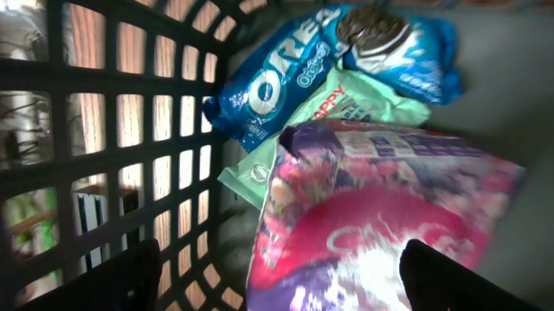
Tell me the sideways distance I'd have to cover to line up with the blue packet @ 280,74. I need it in cm.
Answer: Right 0.1 cm
Would the blue packet @ 280,74 remain out ahead of the end effector after it moves 20 cm forward?
Answer: No
Should the gripper go up or down in the onboard camera view so it's aimed squarely at the blue packet @ 280,74?
Answer: Up
